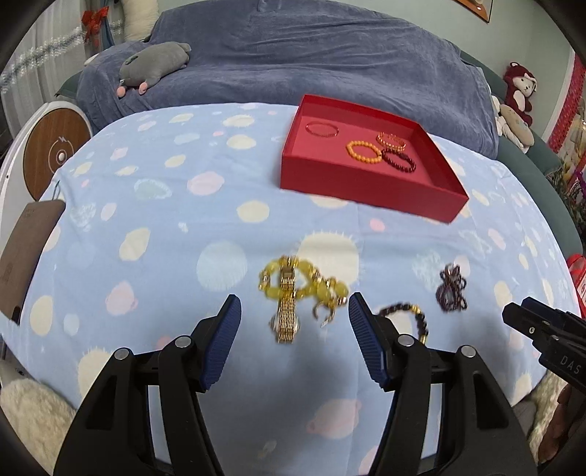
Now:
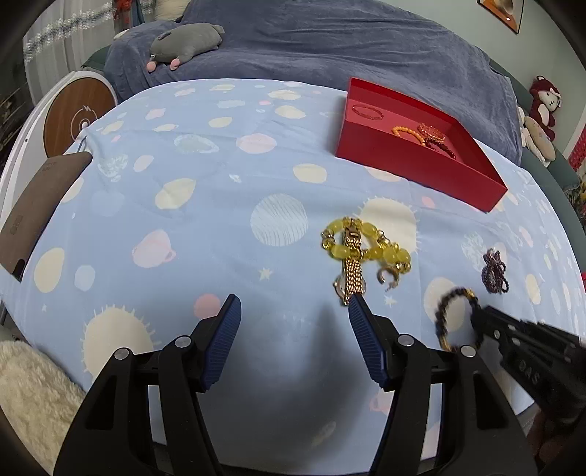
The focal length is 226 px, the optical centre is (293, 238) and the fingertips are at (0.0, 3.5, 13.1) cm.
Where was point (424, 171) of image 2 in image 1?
[373, 192]
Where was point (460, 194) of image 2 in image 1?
[416, 209]
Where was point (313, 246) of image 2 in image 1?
[251, 289]
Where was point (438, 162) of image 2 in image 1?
[387, 183]
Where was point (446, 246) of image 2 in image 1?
[394, 270]
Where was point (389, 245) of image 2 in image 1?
[323, 282]
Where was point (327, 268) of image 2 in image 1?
[264, 308]
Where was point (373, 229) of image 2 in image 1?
[308, 266]
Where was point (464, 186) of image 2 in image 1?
[420, 202]
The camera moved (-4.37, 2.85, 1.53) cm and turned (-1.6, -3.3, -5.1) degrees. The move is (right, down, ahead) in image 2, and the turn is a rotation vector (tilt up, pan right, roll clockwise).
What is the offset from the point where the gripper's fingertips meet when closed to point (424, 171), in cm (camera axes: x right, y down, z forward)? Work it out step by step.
In image 1: (373, 192)
Lens distortion: too large to triangulate
Depth by eye ≈ 22.3 cm
Right of the camera ≈ 15.3 cm
Down from the camera ≈ -7.8 cm
Offset = (right, down, depth) − fingertips = (15.3, -7.8, 22.3) − (0.0, 3.5, 13.1) = (15.3, -11.3, 9.2) cm
Between the fingers? no
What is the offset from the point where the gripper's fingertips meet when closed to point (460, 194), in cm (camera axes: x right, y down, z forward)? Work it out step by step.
In image 1: (416, 209)
Lens distortion: too large to triangulate
Depth by eye ≈ 22.8 cm
Right of the camera ≈ 21.5 cm
Down from the camera ≈ -5.6 cm
Offset = (right, down, depth) − fingertips = (21.5, -5.6, 22.8) − (0.0, 3.5, 13.1) = (21.5, -9.1, 9.7) cm
Between the fingers? no
